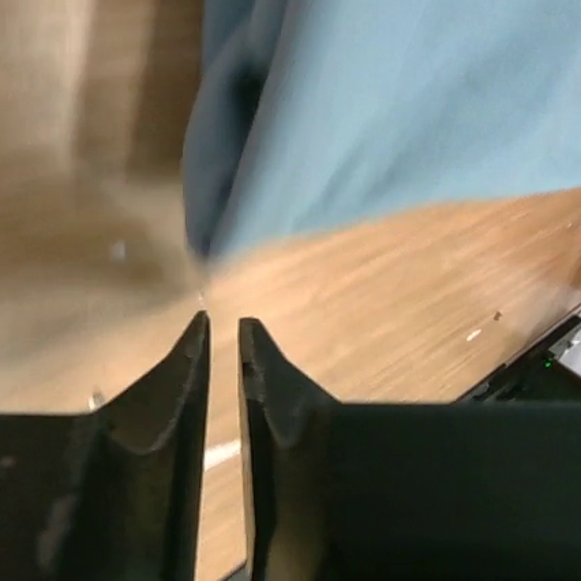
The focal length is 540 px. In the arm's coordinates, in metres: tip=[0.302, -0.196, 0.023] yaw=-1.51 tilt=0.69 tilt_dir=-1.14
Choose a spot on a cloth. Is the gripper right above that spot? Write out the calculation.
Cloth: at (366, 42)
Where the gripper would land: (195, 294)
Offset right in the picture ~ 0.028 m
Offset up in the picture ~ 0.073 m
Picture right, in the arm's axes = (cos(yaw), sin(yaw)) = (cos(-1.51), sin(-1.51)) = (0.061, -0.998)
Picture up, in the arm's axes = (-sin(yaw), cos(yaw)) = (0.998, 0.061)
Move = offset right * picture right + offset up * picture up = 0.028 * (0.061, -0.998) + 0.073 * (0.998, 0.061) = (0.075, -0.023) m
New position = tip + move = (0.302, -0.196) + (0.075, -0.023) = (0.377, -0.219) m
Length of the move = sqrt(0.075**2 + (-0.023)**2) = 0.078 m
Lined up (within 0.02 m)? 0.078 >= 0.02, so no
